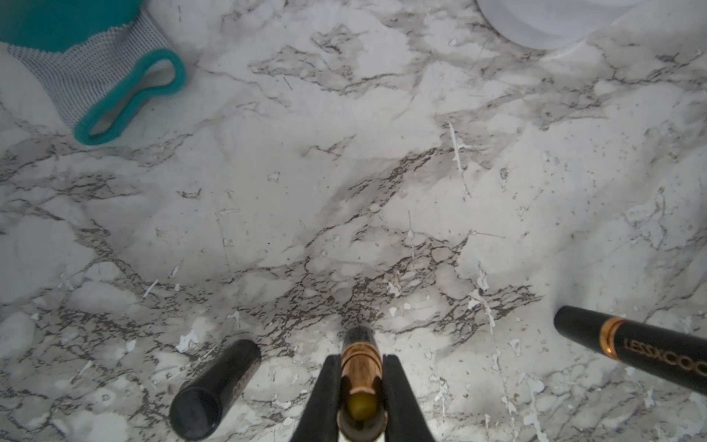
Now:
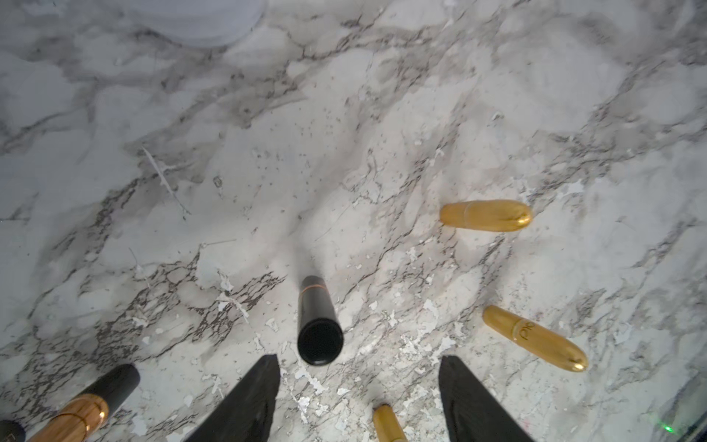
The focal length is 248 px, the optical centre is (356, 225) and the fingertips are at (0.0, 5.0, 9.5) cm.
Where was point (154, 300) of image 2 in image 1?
[413, 272]
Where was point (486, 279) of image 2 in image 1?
out of view
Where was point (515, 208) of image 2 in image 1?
out of view
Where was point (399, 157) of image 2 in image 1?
[692, 206]
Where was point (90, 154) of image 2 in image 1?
[405, 114]
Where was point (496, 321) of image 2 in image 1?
out of view
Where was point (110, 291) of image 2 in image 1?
[379, 247]
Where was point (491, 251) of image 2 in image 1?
out of view
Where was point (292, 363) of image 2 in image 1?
[524, 403]
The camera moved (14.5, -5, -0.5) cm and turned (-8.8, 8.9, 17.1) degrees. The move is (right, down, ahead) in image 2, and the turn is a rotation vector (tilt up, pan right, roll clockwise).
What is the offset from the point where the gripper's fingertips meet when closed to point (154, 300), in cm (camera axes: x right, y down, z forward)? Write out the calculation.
In image 1: (413, 272)
Lens distortion: small
Corrected for the turn = (413, 272) rotated by (8.8, -8.9, -17.1) degrees = (379, 221)
Parallax in x = 379 - 154 = 225 px
Pixels from centre = 379 - 356 = 23 px
Depth = (focal length * move right - pixels from centre * move ahead) / parallax = (248 * 14.5 - 23 * (-0.5)) / 225 = (3596 - (-11.5)) / 225 = 3607.5 / 225 = 16.0 cm
Right of the camera ≈ -13.1 cm
Down from the camera ≈ 4.6 cm
From the fingertips = (right, down, depth) - fingertips = (-13.1, 4.6, 16.0) - (0.0, 5.0, 9.5) = (-13.1, -0.4, 6.5) cm
Between the fingers? no
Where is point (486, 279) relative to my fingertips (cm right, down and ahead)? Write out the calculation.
In image 1: out of view, so can't triangulate
Estimated depth ≈ 21.4 cm
Right of the camera ≈ 11.2 cm
Down from the camera ≈ 4.4 cm
From the fingertips = (right, down, depth) - fingertips = (11.2, 4.4, 21.4) - (0.0, 5.0, 9.5) = (11.2, -0.6, 11.9) cm
Between the fingers? no
